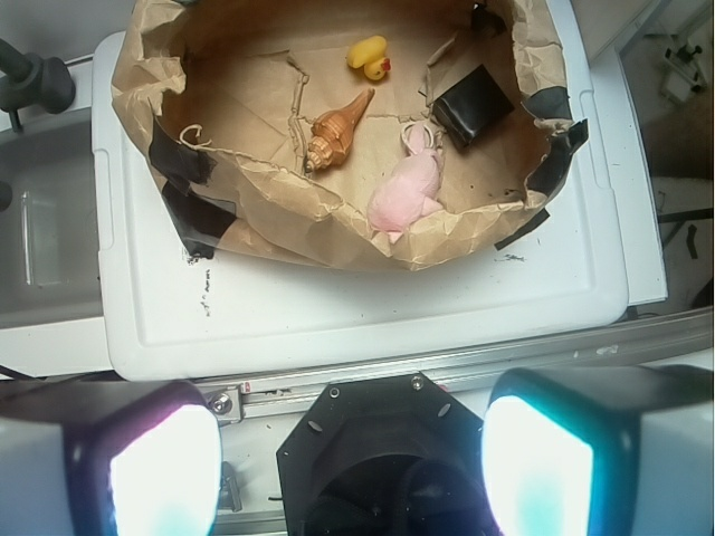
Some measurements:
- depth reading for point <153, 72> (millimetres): 195
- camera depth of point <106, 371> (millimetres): 301
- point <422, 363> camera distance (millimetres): 282
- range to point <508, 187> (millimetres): 280
